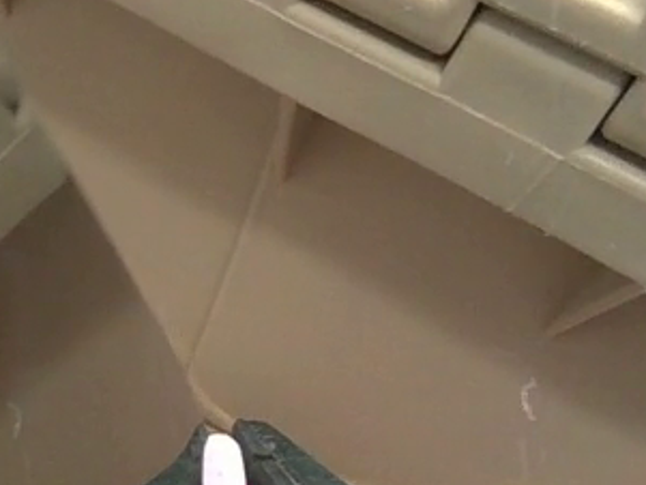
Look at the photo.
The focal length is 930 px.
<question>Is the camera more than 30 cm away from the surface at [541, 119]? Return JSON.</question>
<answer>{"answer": false}</answer>
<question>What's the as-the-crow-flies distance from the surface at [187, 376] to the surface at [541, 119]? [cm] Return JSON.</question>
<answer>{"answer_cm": 13.7}</answer>
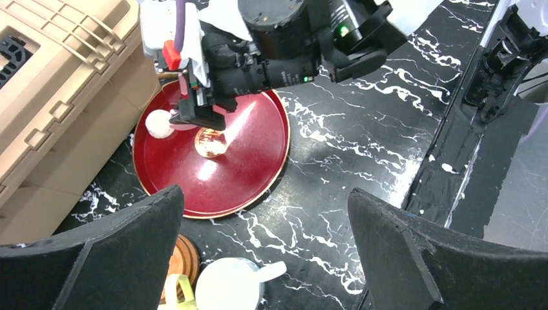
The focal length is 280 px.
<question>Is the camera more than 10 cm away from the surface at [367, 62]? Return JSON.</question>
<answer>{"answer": true}</answer>
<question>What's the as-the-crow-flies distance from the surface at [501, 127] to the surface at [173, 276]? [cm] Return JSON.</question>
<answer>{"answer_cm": 59.0}</answer>
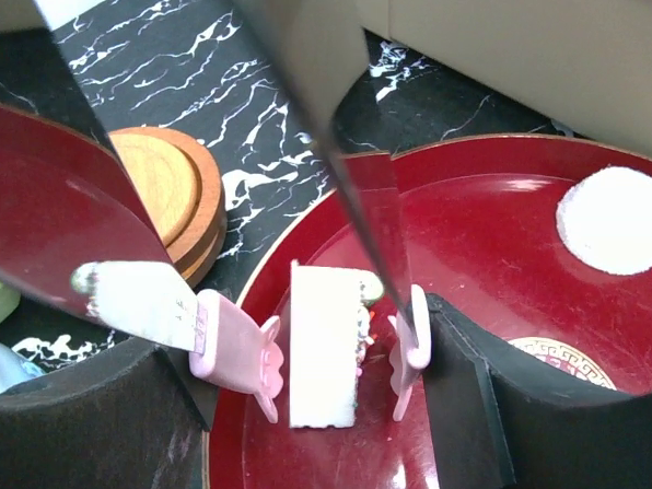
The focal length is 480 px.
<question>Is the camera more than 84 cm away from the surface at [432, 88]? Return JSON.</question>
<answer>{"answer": false}</answer>
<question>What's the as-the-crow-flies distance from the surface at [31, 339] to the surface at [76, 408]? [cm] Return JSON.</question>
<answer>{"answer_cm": 23.6}</answer>
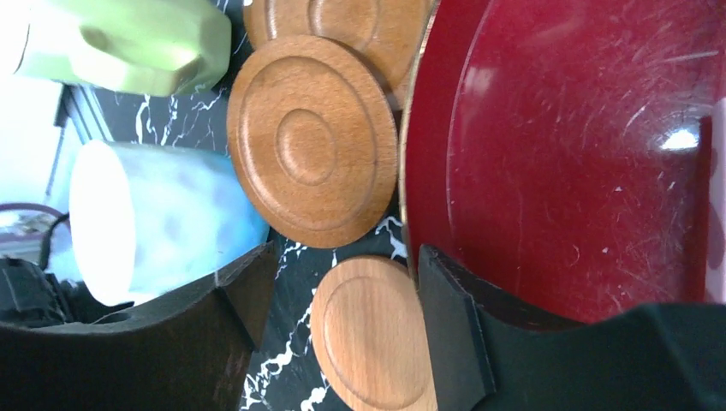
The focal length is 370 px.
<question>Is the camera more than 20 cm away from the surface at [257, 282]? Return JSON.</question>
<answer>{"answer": false}</answer>
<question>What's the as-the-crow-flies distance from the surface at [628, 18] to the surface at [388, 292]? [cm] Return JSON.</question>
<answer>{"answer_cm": 14.6}</answer>
